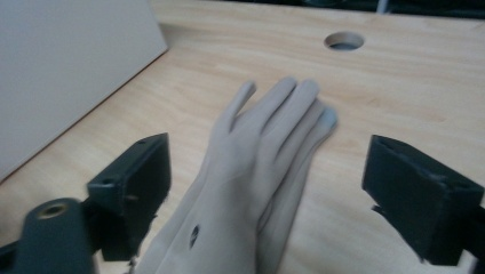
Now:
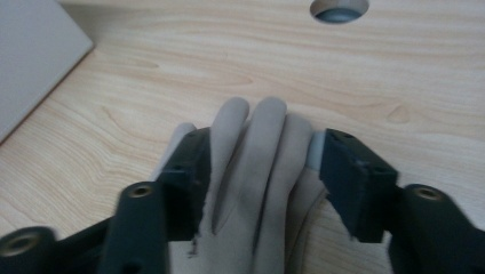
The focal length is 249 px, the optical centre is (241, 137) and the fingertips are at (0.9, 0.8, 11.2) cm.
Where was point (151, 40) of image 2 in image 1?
[211, 49]
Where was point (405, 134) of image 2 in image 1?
[375, 113]
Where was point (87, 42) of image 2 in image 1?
[165, 46]
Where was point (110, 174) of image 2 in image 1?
[182, 123]
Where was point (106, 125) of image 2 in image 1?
[178, 96]
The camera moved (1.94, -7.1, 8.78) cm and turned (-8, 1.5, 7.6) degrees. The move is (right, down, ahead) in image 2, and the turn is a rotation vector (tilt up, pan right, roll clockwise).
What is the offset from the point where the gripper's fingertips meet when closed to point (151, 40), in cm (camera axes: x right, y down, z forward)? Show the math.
Match in image 1: (211, 49)
Lens distortion: small
Without the rotation = (211, 49) rotated by (8, -1.5, -7.6) degrees = (188, 13)
Shift in x = 188 - 151 = 37 px
Pixels from centre = 188 - 241 = -53 px
Depth = (focal length · move right - pixels from centre · move ahead) / shift = (249 · 1.94 - (-53) · 8.78) / 37 = (483.06 - (-465.34)) / 37 = 948.4 / 37 = 25.6 cm
Right of the camera = (x - centre x) · depth / focal length = (151 - 241) · 25.6 / 249 = -9.3 cm
Down from the camera = (y - centre y) · depth / focal length = (40 - 137) · 25.6 / 249 = -10.0 cm
Offset = (right, down, depth) - fingertips = (-9.3, -10.0, 25.6) - (0.9, 0.8, 11.2) = (-10.2, -10.8, 14.4) cm
Between the fingers? no
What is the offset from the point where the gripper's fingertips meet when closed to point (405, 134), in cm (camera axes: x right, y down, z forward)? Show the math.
Match in image 1: (375, 113)
Lens distortion: small
Without the rotation = (375, 113) rotated by (8, -1.5, -7.6) degrees = (364, 60)
Shift in y = 60 - 134 = -74 px
Pixels from centre = 60 - 137 = -77 px
Depth = (focal length · move down - pixels from centre · move ahead) / shift = (249 · (-7.1) - (-77) · 8.78) / (-74) = (-1767.9 - (-676.06)) / (-74) = -1091.84 / (-74) = 14.8 cm
Right of the camera = (x - centre x) · depth / focal length = (405 - 241) · 14.8 / 249 = 9.7 cm
Down from the camera = (y - centre y) · depth / focal length = (134 - 137) · 14.8 / 249 = -0.2 cm
Offset = (right, down, depth) - fingertips = (9.7, -0.2, 14.8) - (0.9, 0.8, 11.2) = (8.8, -1.0, 3.6) cm
Between the fingers? no
